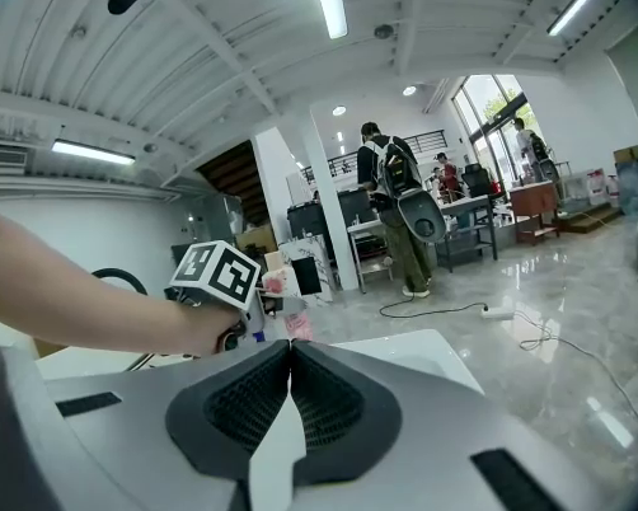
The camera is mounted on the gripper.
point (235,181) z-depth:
3.50m.
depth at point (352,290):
2.45m.
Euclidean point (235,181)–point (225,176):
0.23m.
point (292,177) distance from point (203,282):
3.93m.
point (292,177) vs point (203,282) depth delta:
3.55m.
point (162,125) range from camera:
1.73m.
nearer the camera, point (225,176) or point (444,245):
Point (444,245).
